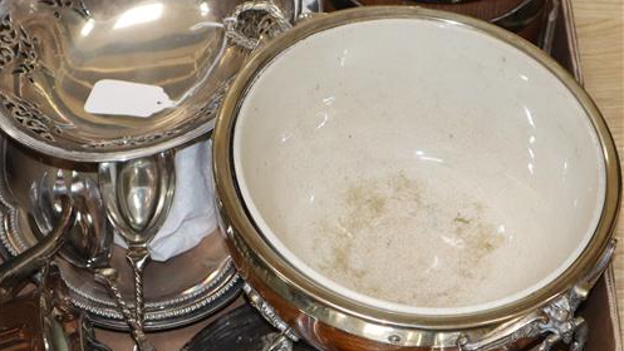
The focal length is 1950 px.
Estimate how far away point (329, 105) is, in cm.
124.4
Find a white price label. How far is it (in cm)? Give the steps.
Location: (126, 98)
Edge pixels: (87, 98), (175, 103)
Size in pixels = √((175 − 87)² + (103 − 98)²) = 88 px
Actual size ≈ 5.9 cm
Depth = focal length × actual size / size in pixels = 1950 × 5.9 / 88 = 130.7 cm
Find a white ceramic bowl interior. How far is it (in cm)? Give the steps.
Location: (418, 166)
Edge pixels: (235, 125), (602, 206)
Size in pixels = √((602 − 235)² + (206 − 125)²) = 376 px
Actual size ≈ 23.7 cm
Depth = focal length × actual size / size in pixels = 1950 × 23.7 / 376 = 122.9 cm
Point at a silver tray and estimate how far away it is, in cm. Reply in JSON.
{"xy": [129, 20], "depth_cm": 135.4}
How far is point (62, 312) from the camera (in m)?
1.144
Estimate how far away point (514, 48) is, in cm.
121.3
